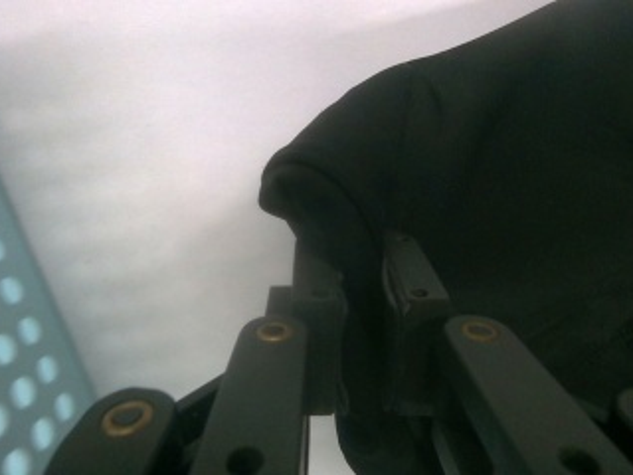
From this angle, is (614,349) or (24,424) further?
(614,349)

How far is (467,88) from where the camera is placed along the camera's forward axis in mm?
156

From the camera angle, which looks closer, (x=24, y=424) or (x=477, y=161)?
(x=24, y=424)

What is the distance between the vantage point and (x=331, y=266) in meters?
0.096

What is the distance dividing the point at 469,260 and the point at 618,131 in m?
0.078

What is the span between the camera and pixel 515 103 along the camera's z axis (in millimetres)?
165

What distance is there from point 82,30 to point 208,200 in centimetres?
7.5

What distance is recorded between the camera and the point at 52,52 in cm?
15.2

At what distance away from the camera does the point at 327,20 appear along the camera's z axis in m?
0.162

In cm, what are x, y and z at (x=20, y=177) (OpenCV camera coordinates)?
(-11.1, -2.3, 15.8)

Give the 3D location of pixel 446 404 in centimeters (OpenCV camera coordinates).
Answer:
(2.2, 2.8, 7.3)

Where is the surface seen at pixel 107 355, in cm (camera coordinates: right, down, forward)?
(-8.6, 4.8, 17.4)

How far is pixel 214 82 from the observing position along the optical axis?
0.161 m

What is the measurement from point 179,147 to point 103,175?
0.030 metres

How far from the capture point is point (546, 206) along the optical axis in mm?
167

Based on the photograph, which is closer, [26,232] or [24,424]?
[24,424]

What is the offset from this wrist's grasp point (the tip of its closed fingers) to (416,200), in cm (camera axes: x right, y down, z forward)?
(2.7, -2.0, 3.6)

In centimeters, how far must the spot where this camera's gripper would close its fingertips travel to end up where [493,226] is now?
8.1

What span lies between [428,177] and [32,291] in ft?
0.485

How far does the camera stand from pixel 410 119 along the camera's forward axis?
145mm

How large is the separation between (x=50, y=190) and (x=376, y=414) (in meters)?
0.142

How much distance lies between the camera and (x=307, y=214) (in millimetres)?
100

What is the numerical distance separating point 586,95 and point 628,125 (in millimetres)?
20

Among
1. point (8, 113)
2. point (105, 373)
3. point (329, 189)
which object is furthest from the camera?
point (105, 373)

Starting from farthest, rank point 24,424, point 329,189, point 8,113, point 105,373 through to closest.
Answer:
point 105,373, point 8,113, point 24,424, point 329,189

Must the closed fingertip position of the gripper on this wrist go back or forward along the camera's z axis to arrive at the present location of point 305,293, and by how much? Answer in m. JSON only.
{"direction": "back", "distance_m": 0.032}

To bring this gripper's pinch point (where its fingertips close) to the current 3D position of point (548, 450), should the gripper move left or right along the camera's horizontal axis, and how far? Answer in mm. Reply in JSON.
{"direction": "right", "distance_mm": 18}
